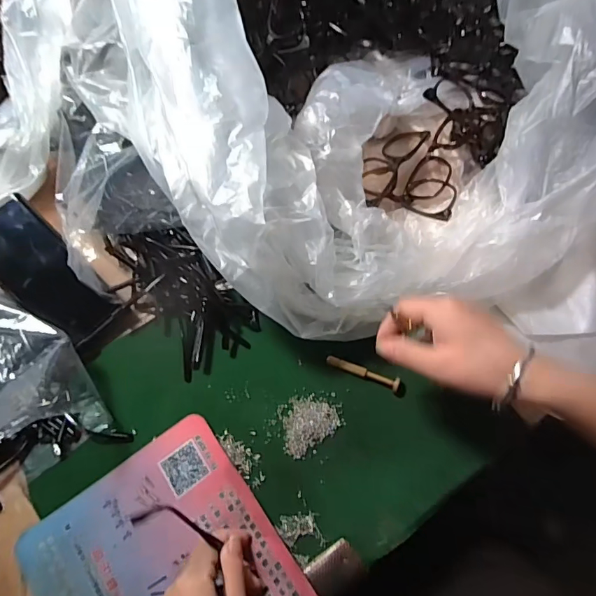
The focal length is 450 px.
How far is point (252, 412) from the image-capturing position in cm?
44.4

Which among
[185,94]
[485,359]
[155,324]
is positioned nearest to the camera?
[485,359]

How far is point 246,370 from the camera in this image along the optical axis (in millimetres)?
460

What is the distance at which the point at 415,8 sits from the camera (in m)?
0.562

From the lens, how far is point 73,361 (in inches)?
16.63

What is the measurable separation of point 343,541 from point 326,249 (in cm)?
25.7

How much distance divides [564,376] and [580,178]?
0.180 metres

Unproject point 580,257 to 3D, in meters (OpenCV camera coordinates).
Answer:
(0.277, -0.040, 0.440)

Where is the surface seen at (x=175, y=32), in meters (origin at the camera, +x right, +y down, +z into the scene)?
(-0.096, -0.208, 0.352)

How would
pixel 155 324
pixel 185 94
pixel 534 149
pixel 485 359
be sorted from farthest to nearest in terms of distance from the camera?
pixel 155 324, pixel 534 149, pixel 185 94, pixel 485 359

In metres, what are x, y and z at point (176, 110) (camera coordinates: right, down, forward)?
(-0.093, -0.143, 0.344)

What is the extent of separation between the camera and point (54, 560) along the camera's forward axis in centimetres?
39.8

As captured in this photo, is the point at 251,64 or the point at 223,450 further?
the point at 223,450

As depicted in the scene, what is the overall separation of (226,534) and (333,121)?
0.393 m

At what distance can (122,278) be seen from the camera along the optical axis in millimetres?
502

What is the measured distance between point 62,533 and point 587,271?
55.1 centimetres

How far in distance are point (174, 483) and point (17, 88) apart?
1.444ft

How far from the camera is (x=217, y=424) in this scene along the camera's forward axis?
43.9 cm

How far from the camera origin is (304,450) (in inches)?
16.84

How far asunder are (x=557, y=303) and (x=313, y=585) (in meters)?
0.348

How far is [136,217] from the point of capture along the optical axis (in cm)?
48.0

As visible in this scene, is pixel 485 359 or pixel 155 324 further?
pixel 155 324

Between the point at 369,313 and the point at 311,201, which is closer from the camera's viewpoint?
the point at 311,201
